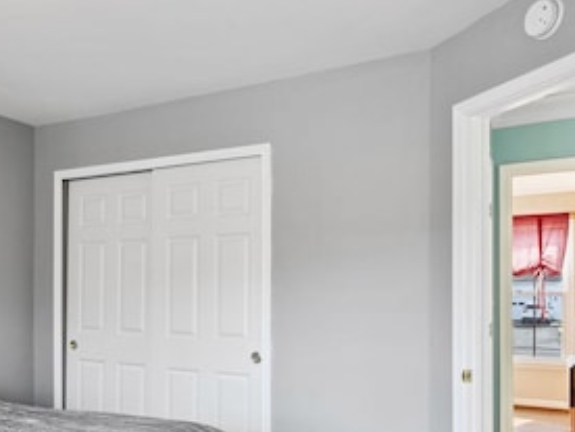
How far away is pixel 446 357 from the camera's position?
2.98m

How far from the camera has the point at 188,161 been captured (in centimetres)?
367

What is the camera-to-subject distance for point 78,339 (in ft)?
12.7

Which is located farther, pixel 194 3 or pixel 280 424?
pixel 280 424

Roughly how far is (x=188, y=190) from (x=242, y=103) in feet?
1.90

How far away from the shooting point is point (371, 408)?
3159 mm

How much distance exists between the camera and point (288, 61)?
10.8ft

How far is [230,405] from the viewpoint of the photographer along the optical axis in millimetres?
3441

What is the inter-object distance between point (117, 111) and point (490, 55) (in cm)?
212

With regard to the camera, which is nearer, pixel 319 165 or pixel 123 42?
pixel 123 42

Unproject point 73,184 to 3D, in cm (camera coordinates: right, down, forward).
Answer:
(-144, -22, 403)

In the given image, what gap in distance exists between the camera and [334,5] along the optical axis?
272cm

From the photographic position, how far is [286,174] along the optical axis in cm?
346

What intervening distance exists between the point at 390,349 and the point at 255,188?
3.66ft

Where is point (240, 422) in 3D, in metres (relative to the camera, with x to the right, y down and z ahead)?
(-0.26, 1.16, 3.41)

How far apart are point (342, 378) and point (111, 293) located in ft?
5.10

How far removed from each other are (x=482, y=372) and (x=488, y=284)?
0.38m

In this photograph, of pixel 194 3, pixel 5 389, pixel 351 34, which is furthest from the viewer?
pixel 5 389

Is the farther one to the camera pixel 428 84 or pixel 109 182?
pixel 109 182

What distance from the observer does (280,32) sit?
294 centimetres

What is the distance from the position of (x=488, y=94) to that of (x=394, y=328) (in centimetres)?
111

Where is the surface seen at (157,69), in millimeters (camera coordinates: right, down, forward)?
(-691, -754, 3258)

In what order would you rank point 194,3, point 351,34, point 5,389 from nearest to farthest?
point 194,3 → point 351,34 → point 5,389
